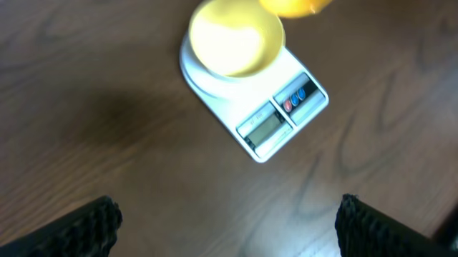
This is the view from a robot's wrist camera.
To center the pale yellow bowl located at (236,31) on the gripper's axis, what sideways and vertical motion is required in meters? Tell me briefly.
Roughly 0.008m to the right and 0.052m up.
Is the white scale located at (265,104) located at the right of the gripper, in this picture? Reply YES or NO.
YES
Project the fingertip-to-pale yellow bowl located at (236,31) vector onto the approach axis: how long is it in meters? Tell me briefly.
Still 0.295m.
Please estimate how far the white scale lies ahead of the gripper tips along its pointing axis. (Unit: meters) Tell me briefly.
Close to 0.251m.
